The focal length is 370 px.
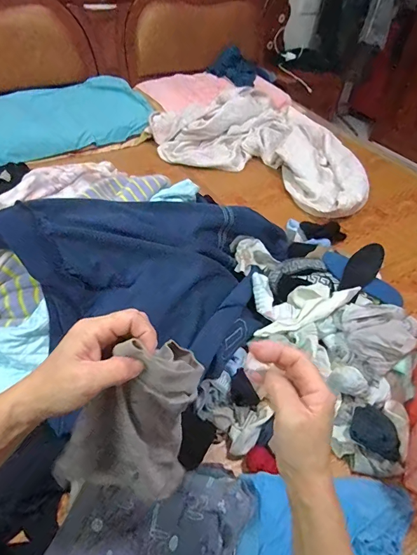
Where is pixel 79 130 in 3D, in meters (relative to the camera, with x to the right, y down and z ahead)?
(-0.499, -0.568, 1.416)

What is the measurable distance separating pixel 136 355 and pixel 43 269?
1.308 feet

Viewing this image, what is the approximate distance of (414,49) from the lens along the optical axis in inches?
85.76

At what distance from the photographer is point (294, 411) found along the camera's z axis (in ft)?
1.06

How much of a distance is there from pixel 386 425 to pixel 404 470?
0.09 meters

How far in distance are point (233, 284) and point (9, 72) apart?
145.0 centimetres

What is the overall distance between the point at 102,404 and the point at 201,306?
384 millimetres

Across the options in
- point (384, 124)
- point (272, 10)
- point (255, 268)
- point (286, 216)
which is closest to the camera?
point (255, 268)

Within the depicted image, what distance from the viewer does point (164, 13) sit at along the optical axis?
5.392ft

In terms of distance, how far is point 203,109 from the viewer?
1392 mm

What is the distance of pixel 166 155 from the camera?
140.3 centimetres

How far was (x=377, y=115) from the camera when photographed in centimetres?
247.2

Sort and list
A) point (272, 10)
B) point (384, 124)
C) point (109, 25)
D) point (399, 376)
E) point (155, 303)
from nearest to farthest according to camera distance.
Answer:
1. point (155, 303)
2. point (399, 376)
3. point (109, 25)
4. point (272, 10)
5. point (384, 124)

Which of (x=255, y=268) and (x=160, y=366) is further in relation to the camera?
(x=255, y=268)

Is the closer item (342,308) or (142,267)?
(142,267)

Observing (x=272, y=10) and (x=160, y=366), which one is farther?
(x=272, y=10)

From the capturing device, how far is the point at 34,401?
30.4 centimetres

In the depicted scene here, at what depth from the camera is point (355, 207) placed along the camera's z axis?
124.4cm

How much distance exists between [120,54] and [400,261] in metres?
1.48

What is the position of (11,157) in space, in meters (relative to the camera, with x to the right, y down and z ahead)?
(-0.692, -0.422, 1.291)

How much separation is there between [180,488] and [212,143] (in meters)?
1.23

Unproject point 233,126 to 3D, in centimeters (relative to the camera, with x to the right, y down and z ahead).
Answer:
(9.8, -59.5, 143.9)

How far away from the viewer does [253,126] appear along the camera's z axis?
1.46 metres
